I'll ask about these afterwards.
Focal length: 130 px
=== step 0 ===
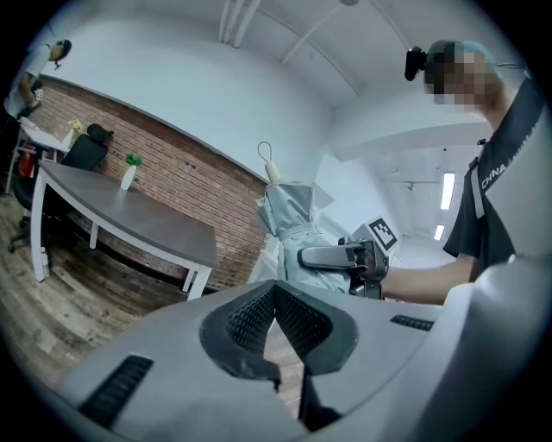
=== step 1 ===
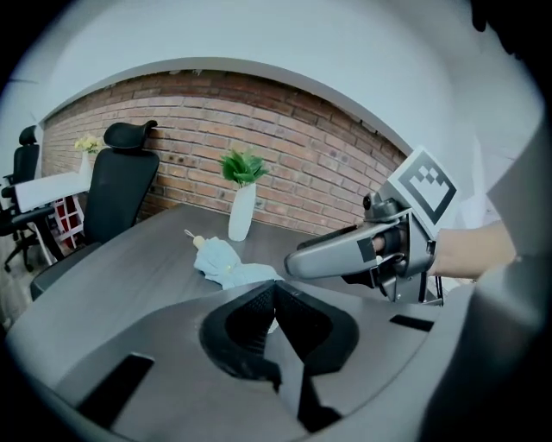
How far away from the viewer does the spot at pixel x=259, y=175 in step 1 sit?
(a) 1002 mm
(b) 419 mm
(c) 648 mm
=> b
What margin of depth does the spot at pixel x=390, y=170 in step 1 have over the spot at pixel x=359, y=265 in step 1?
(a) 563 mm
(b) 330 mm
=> a
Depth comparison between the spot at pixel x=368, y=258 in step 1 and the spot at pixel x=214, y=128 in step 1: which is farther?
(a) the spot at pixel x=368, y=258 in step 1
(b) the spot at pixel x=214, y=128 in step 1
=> b
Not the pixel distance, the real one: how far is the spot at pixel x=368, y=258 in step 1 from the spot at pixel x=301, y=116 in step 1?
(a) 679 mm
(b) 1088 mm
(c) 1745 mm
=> a
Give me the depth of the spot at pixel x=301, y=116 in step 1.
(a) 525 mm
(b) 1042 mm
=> a
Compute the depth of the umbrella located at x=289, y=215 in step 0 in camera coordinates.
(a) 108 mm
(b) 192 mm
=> b
